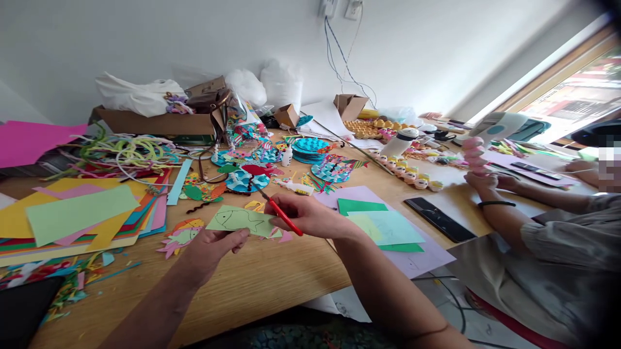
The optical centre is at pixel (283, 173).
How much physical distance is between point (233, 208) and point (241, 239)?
53 mm

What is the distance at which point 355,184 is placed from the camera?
0.535 meters

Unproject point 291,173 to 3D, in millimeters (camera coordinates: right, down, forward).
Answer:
(28, -2, 550)

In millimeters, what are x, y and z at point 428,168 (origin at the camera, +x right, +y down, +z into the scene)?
(695, -36, 727)

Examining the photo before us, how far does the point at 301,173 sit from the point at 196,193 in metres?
0.343

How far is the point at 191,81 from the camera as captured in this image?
879 mm

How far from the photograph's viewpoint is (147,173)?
18.05 inches

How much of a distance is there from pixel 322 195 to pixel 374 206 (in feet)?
0.497

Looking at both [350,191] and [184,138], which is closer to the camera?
[350,191]

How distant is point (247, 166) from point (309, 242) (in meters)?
0.282

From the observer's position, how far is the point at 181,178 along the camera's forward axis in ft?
1.494

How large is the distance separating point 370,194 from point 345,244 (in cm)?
34.8

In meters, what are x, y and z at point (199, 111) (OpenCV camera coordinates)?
(-0.280, -0.277, 0.507)

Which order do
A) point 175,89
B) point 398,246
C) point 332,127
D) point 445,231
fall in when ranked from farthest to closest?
point 332,127 → point 175,89 → point 445,231 → point 398,246

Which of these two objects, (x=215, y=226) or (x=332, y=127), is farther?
(x=332, y=127)

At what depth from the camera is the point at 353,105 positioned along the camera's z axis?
1.040m

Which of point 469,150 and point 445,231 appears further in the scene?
point 469,150

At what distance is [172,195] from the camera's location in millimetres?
404

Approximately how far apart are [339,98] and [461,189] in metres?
0.903

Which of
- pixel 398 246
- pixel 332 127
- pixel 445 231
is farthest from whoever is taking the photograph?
pixel 332 127

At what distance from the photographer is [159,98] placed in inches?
17.57

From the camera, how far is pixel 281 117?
84.1 centimetres

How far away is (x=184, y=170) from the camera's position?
485 millimetres
